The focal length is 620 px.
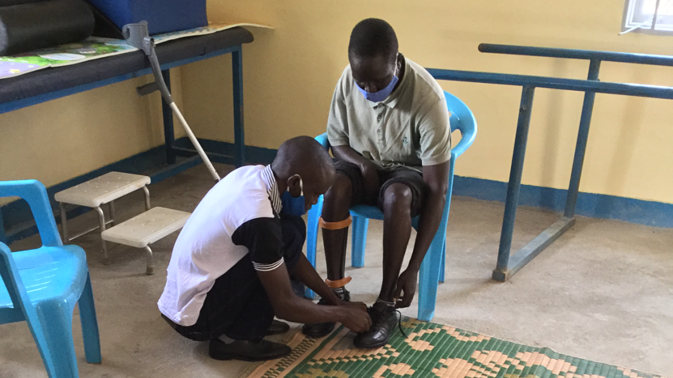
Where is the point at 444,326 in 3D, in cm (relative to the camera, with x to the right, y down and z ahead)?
(40, 51, 229)

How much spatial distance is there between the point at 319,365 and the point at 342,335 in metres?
0.20

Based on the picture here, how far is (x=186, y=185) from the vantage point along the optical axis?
12.1 feet

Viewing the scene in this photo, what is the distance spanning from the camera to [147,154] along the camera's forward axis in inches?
153

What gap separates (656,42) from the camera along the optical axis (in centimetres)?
301

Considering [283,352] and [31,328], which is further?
[283,352]

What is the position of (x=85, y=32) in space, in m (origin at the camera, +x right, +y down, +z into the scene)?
(-1.16, -0.72, 2.85)

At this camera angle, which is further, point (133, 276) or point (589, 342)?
point (133, 276)

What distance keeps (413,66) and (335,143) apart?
42cm

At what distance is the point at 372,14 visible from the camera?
11.5ft

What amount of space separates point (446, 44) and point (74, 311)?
90.4 inches

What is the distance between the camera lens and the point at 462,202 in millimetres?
3547

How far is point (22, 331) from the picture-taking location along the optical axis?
226 centimetres

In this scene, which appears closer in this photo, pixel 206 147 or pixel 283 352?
pixel 283 352

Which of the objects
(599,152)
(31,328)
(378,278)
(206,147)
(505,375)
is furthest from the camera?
(206,147)

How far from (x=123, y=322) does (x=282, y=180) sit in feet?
3.11

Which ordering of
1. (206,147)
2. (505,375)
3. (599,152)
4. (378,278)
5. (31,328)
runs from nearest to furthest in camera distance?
(31,328)
(505,375)
(378,278)
(599,152)
(206,147)

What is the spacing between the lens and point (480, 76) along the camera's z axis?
2.47 metres

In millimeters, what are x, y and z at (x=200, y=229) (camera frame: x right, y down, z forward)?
(-414, 123, 1880)

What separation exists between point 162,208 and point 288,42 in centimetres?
136

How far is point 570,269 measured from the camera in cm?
278

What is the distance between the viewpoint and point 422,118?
83.7 inches

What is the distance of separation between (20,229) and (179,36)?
1.20 m
